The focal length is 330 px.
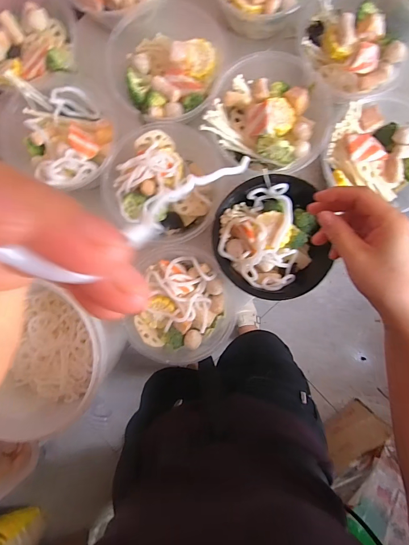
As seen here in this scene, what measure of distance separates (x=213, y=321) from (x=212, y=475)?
207 mm

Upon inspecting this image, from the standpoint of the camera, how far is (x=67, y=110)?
1.613 feet

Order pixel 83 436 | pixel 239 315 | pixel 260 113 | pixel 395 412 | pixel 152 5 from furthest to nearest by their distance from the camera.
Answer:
pixel 83 436 > pixel 239 315 > pixel 152 5 > pixel 260 113 > pixel 395 412

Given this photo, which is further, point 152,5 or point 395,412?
point 152,5

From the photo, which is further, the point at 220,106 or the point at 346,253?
the point at 220,106

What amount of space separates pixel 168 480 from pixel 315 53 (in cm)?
58.1

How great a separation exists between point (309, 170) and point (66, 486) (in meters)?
1.751

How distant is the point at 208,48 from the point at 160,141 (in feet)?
0.472

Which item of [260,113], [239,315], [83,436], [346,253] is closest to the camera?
[346,253]

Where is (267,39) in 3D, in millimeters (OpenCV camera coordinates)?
(101, -377, 535)

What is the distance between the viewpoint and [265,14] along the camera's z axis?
1.546 feet

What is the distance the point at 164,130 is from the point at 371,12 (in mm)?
325

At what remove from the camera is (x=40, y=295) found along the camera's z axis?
0.545 m

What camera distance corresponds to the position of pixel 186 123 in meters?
0.458

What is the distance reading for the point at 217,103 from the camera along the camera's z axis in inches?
17.74

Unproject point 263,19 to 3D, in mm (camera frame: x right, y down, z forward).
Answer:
(84, -364, 475)

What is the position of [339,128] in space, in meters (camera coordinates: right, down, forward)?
(0.181, -0.194, 0.444)

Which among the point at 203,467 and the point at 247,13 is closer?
the point at 203,467

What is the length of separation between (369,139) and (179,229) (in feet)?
0.941

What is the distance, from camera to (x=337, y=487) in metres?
1.107

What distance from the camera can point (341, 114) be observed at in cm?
44.6

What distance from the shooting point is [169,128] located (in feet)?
1.531

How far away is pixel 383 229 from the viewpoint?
11.54 inches
